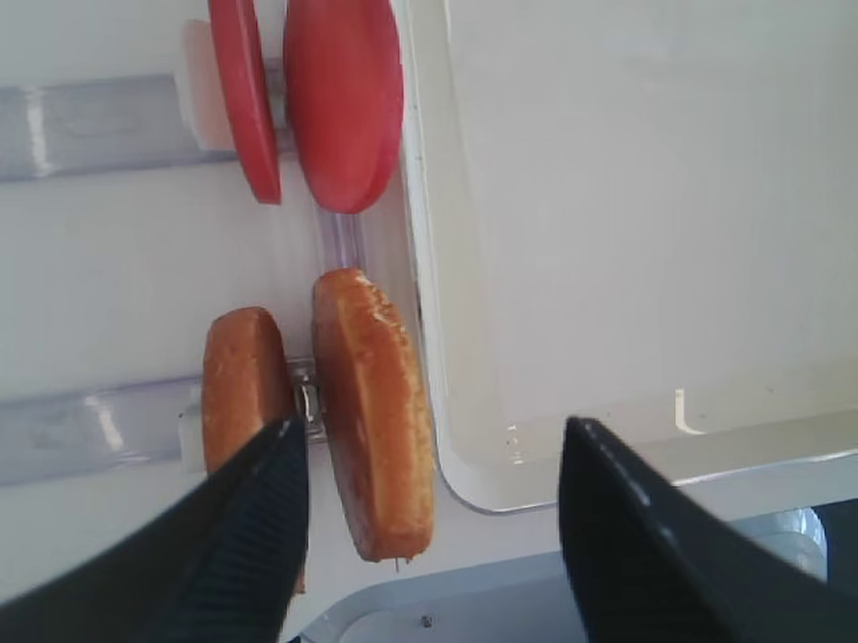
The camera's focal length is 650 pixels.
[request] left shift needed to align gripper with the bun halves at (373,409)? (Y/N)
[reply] Y
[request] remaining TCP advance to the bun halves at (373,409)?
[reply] 5.1 cm forward.
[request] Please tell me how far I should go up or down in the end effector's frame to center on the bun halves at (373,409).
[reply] 2.4 cm down.
